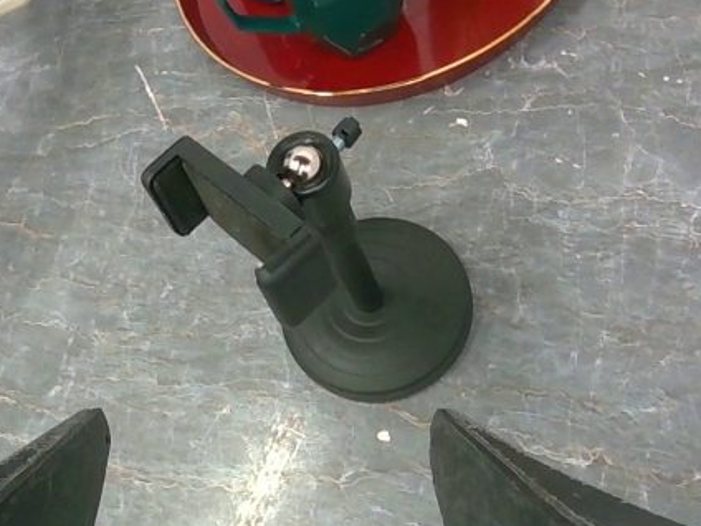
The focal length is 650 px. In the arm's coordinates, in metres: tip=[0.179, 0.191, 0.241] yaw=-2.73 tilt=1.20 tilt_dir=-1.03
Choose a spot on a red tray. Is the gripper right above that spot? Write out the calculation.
Red tray: pixel (462, 17)
Spot straight below the gripper: (399, 494)
Error right in the picture ≈ 0.062 m
Error up in the picture ≈ 0.300 m
Picture right, in the arm's axes = (cos(yaw), sin(yaw)) = (cos(-2.73), sin(-2.73)) = (-0.916, -0.400)
Picture up, in the arm's axes = (-sin(yaw), cos(yaw)) = (0.400, -0.916)
Move = error right × picture right + error up × picture up = 0.062 × (-0.916, -0.400) + 0.300 × (0.400, -0.916) = (0.063, -0.300) m
Goal = tip + move = (0.179, 0.191) + (0.063, -0.300) = (0.242, -0.109) m
Distance to move = √(0.063² + (-0.300)²) = 0.307 m
Lined up (within 0.02 m)? 0.307 ≥ 0.02, so no
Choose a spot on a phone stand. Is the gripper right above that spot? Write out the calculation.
Phone stand: pixel (369, 295)
Spot straight below the gripper: (399, 494)
Error right in the picture ≈ -0.004 m
Error up in the picture ≈ 0.100 m
Picture right, in the arm's axes = (cos(yaw), sin(yaw)) = (cos(-2.73), sin(-2.73)) = (-0.916, -0.400)
Picture up, in the arm's axes = (-sin(yaw), cos(yaw)) = (0.400, -0.916)
Move = error right × picture right + error up × picture up = -0.004 × (-0.916, -0.400) + 0.100 × (0.400, -0.916) = (0.044, -0.090) m
Goal = tip + move = (0.179, 0.191) + (0.044, -0.090) = (0.223, 0.101) m
Distance to move = √(0.044² + (-0.090)²) = 0.100 m
Lined up (within 0.02 m)? 0.100 ≥ 0.02, so no
